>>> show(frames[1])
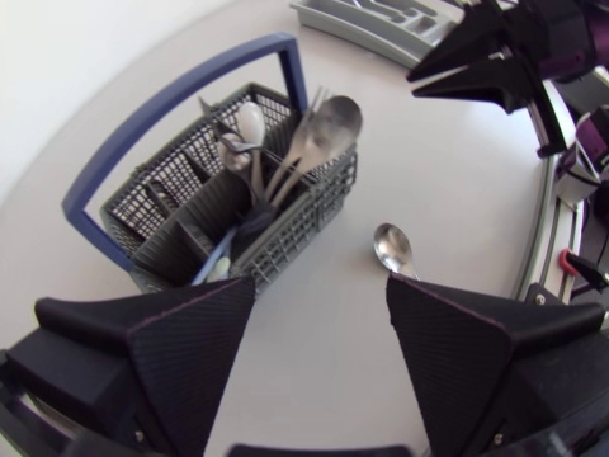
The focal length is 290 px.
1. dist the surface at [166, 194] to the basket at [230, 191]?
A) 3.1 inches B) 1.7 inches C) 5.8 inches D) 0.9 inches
A) 3.1 inches
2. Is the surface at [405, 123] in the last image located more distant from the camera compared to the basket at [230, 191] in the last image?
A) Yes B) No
A) Yes
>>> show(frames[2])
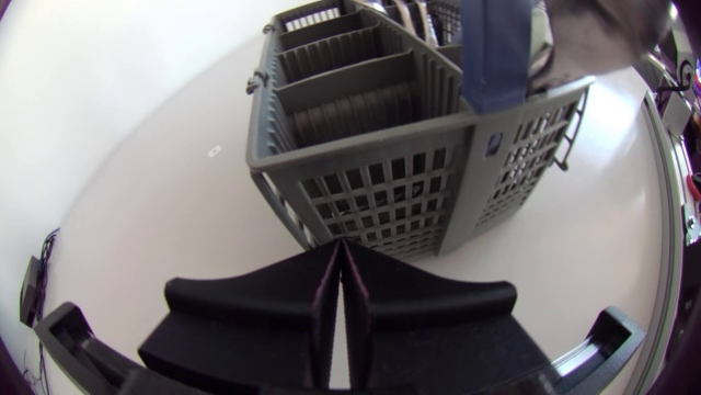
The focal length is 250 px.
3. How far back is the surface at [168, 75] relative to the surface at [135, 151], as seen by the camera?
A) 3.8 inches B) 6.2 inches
A) 3.8 inches
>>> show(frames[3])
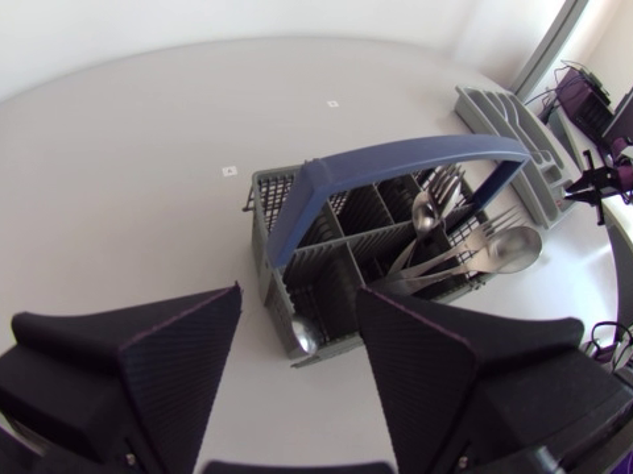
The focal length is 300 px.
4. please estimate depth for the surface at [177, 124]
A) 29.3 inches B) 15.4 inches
B) 15.4 inches
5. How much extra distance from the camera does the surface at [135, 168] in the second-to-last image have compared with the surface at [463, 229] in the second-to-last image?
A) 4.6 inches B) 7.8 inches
B) 7.8 inches
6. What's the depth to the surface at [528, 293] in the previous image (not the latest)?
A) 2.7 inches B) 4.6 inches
B) 4.6 inches
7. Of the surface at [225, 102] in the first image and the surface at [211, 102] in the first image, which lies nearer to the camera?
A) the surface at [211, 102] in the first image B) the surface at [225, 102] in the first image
B) the surface at [225, 102] in the first image
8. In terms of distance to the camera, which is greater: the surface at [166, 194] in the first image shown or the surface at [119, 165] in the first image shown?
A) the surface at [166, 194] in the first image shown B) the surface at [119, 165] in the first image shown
B) the surface at [119, 165] in the first image shown
